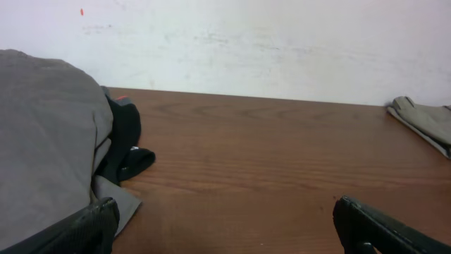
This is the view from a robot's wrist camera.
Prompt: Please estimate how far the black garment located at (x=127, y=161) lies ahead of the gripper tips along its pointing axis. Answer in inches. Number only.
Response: 8.1

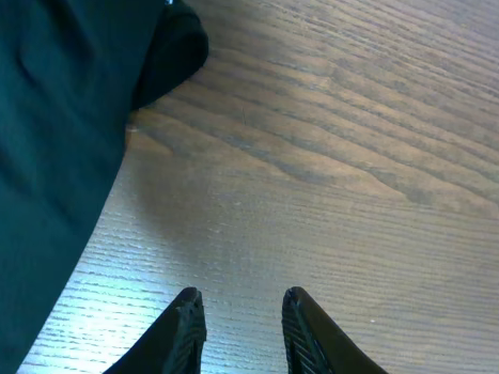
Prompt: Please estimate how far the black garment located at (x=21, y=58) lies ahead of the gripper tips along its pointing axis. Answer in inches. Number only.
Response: 3.9

